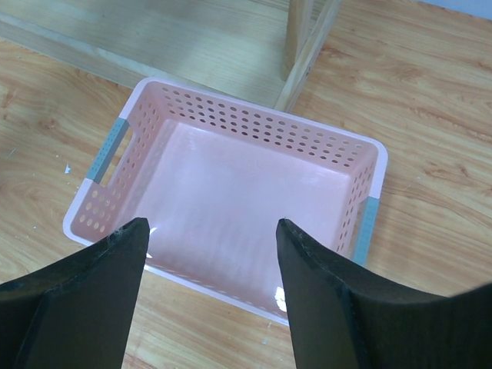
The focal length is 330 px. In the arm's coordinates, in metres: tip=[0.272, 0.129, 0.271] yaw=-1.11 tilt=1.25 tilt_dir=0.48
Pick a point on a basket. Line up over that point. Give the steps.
Basket: pixel (264, 115)
Going straight down, the gripper lands at: (234, 281)
Gap right in the picture ~ 0.039 m
Gap up in the picture ~ 0.175 m
Picture right, in the arm's axes = (cos(yaw), sin(yaw)) = (cos(-1.11), sin(-1.11)) = (0.445, -0.896)
Picture up, in the arm's axes = (-sin(yaw), cos(yaw)) = (0.896, 0.445)
Move = gap right * picture right + gap up * picture up = 0.039 * (0.445, -0.896) + 0.175 * (0.896, 0.445) = (0.174, 0.043) m
Target = tip + move = (0.272, 0.129) + (0.174, 0.043) = (0.446, 0.172) m
Distance to move = sqrt(0.174**2 + 0.043**2) = 0.179 m
Already lined up (within 0.02 m)? 0.179 >= 0.02, so no
